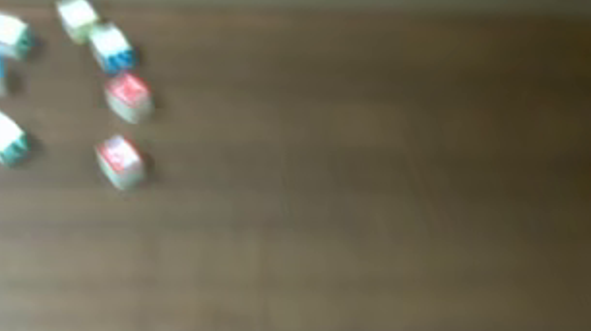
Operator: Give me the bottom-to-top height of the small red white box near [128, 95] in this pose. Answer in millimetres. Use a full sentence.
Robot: In this pose, the height of the small red white box near [128, 95] is 32 mm.
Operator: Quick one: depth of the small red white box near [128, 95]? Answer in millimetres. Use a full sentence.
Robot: Relative to the camera, the small red white box near [128, 95] sits at a depth of 628 mm.
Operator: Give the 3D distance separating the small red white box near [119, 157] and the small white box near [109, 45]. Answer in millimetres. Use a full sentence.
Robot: Measured point to point, the small red white box near [119, 157] and the small white box near [109, 45] are 138 mm apart.
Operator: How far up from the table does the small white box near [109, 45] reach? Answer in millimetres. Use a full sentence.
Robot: In this pose, the height of the small white box near [109, 45] is 32 mm.
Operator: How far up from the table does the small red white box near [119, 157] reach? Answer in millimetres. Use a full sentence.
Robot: As it sits, the small red white box near [119, 157] is 32 mm tall.
